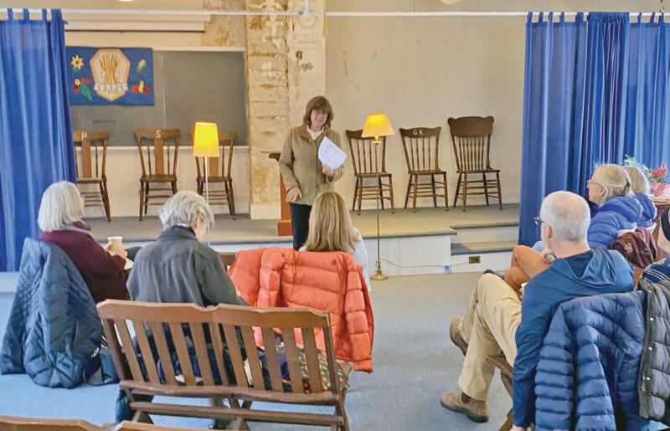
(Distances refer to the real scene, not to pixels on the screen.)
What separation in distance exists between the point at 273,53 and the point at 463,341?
13.3 ft

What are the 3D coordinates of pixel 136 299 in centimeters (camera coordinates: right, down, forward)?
(-82, 35, 268)

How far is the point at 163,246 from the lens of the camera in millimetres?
2594

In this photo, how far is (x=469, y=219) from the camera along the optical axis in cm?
657

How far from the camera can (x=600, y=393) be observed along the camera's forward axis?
2062 millimetres

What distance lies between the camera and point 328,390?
2.42 m

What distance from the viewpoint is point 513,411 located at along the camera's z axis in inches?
88.0

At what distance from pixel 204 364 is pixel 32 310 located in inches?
59.6

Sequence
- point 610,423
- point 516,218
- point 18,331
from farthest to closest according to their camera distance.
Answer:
point 516,218 > point 18,331 > point 610,423

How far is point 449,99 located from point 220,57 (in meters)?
2.63

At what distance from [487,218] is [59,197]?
4478mm

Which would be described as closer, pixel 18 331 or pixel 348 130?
pixel 18 331

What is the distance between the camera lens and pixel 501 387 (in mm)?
3467

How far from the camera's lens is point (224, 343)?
2652 millimetres

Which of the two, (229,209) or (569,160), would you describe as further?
(229,209)

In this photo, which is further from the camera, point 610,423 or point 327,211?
point 327,211

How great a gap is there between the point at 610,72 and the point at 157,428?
4798 mm

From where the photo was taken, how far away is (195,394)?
96.7 inches

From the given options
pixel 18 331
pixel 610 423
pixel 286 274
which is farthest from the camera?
pixel 18 331

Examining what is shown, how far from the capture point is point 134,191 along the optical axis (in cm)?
699

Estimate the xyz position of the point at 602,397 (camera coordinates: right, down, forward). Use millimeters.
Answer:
(851, 578, 2064)

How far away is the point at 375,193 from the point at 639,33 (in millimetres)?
3179

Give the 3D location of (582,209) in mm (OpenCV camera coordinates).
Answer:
(878, -21, 2303)
